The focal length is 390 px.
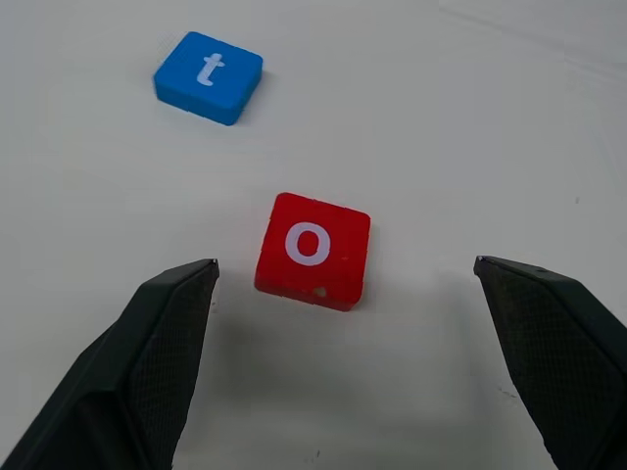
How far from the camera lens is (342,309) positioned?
0.124m

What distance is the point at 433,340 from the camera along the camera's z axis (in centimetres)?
12.6

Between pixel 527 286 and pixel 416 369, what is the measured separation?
5.2cm

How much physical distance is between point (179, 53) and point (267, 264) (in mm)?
95

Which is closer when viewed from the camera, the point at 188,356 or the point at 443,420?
the point at 188,356

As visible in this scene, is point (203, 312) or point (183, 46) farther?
point (183, 46)

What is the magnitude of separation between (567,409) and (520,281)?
0.026 meters

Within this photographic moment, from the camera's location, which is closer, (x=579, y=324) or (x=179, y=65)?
(x=579, y=324)

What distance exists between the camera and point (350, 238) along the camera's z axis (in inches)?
5.00

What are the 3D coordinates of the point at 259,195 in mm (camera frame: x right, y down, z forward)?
(-18, -14, 137)

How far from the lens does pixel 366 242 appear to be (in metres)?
0.128

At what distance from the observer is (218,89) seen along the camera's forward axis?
14.6cm

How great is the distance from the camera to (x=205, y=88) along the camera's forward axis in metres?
0.145

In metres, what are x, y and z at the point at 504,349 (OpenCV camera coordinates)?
(0.046, 0.027, 0.091)

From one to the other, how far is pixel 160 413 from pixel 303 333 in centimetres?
5.8

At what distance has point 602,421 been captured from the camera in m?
0.061

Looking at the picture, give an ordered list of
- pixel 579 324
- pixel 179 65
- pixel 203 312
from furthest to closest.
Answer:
pixel 179 65 > pixel 203 312 > pixel 579 324

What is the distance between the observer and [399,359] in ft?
0.401

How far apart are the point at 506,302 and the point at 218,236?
0.280 ft

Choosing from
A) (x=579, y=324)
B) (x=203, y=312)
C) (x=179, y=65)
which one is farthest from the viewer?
(x=179, y=65)

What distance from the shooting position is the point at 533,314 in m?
0.079

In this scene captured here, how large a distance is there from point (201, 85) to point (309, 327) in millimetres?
97

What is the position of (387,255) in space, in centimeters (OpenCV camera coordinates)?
(2.8, 0.7, 13.7)
